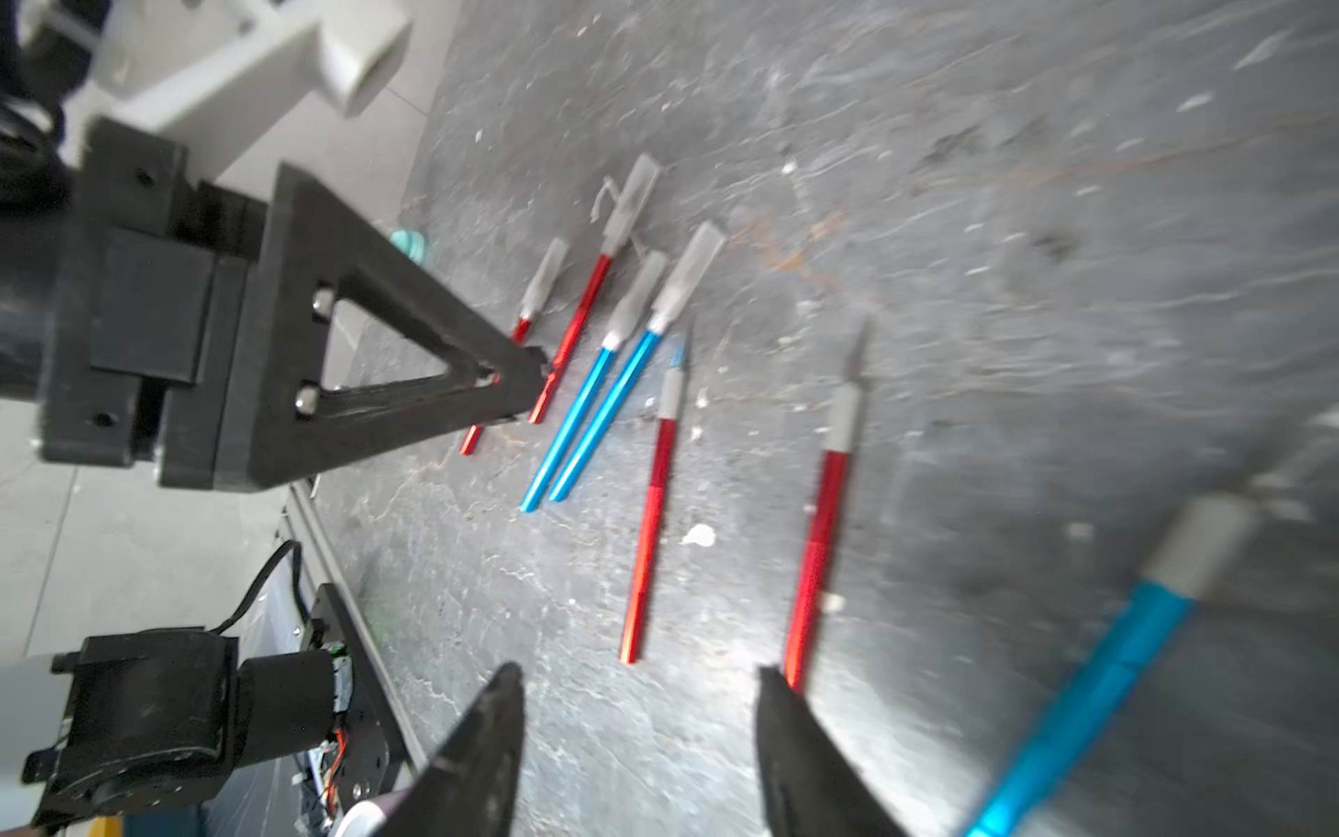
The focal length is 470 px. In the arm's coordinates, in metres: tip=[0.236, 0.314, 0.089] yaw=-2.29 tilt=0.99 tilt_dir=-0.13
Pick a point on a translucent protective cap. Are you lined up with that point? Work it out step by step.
Translucent protective cap: pixel (630, 204)
Going straight down, the gripper lands at: (794, 649)
Gap right in the image ≈ -0.065 m
Gap up in the image ≈ 0.189 m
Image right, in the arm's axes = (cos(yaw), sin(yaw)) = (cos(-2.29), sin(-2.29)) = (-0.659, -0.752)
Image up, in the arm's axes = (-sin(yaw), cos(yaw)) = (0.752, -0.659)
Move = gap right * image right + gap up * image up = -0.065 * (-0.659, -0.752) + 0.189 * (0.752, -0.659) = (0.185, -0.076) m
Goal = tip + move = (0.236, 0.314) + (0.185, -0.076) = (0.421, 0.238) m
Length of the move = sqrt(0.185^2 + (-0.076)^2) = 0.200 m
Lined up (within 0.02 m)? 0.200 >= 0.02, so no
